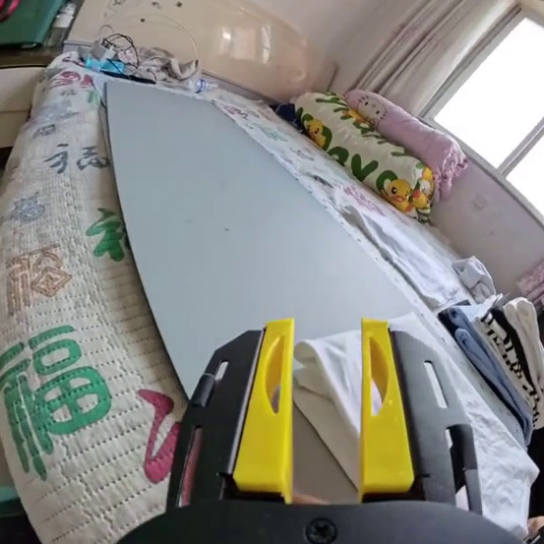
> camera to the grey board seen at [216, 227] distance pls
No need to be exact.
Maybe 44 centimeters.
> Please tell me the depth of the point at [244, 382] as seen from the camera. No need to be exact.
Looks like 9 centimeters.
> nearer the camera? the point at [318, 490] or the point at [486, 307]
The point at [318, 490].
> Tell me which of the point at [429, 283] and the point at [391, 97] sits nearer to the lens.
The point at [429, 283] is the nearer one.
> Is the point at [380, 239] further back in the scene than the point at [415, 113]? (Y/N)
N
